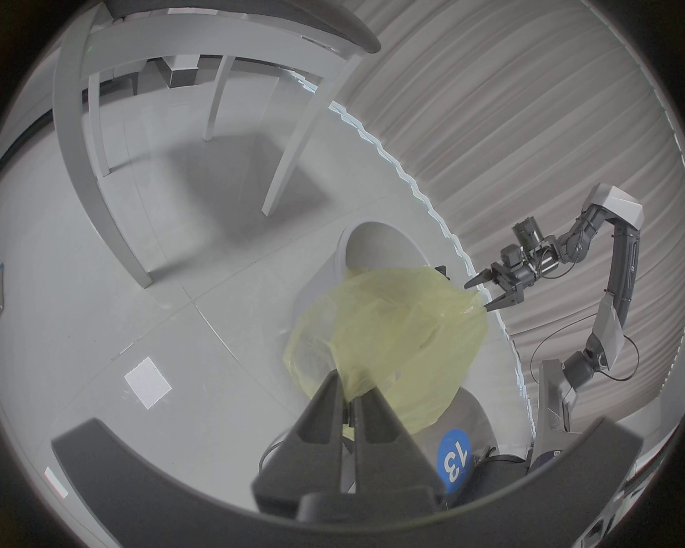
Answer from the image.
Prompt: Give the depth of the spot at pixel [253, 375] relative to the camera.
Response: 30.5 cm

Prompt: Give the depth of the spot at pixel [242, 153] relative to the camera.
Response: 49.4 cm

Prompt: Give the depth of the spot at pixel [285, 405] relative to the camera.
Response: 31.3 cm

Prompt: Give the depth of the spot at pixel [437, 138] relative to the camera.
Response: 101.3 cm

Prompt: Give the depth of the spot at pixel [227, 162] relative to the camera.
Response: 45.0 cm

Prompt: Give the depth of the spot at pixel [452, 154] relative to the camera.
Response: 100.9 cm

